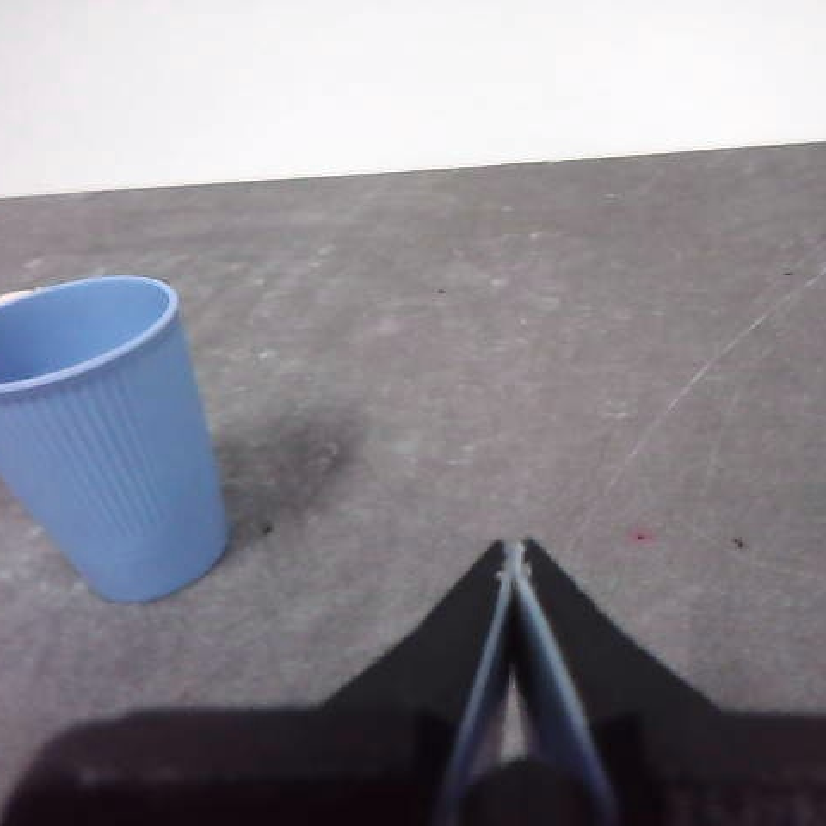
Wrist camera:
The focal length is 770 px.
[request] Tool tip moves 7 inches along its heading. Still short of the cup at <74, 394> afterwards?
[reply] No.
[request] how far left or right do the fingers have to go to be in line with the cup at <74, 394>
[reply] It comes to 5.4 inches left.
